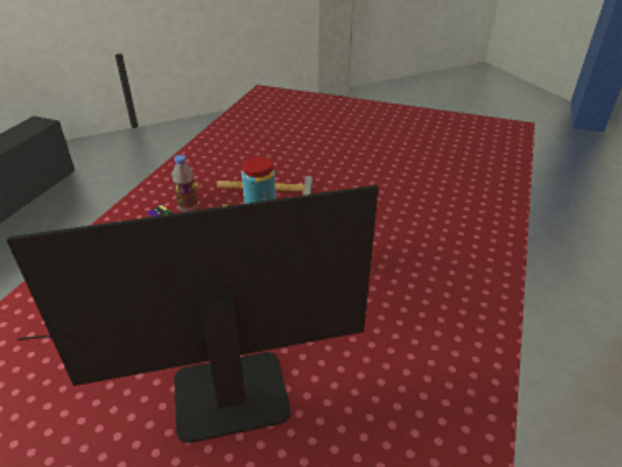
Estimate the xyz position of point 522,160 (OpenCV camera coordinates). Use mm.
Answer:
(714, -250, 1754)

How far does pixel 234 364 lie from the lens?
0.910 m

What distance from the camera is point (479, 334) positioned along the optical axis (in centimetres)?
114.7

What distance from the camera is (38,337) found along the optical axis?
3.664ft

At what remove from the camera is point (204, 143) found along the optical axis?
184.8 centimetres

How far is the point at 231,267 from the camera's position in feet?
2.640

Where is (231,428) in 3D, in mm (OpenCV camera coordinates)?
(-152, 365, 946)

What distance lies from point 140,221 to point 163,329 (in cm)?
23.0

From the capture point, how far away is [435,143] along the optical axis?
1.847 meters

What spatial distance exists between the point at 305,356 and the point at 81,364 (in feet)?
1.485

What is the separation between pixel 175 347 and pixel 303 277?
262 mm

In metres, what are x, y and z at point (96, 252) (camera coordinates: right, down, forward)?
(-0.316, 0.028, 0.723)

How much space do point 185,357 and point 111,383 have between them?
23.8 cm

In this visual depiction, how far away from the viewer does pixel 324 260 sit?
84.7cm

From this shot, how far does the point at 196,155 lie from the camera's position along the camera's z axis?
1.780 m

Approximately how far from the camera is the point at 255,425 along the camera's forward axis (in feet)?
3.126

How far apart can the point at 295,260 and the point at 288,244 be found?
0.126 feet
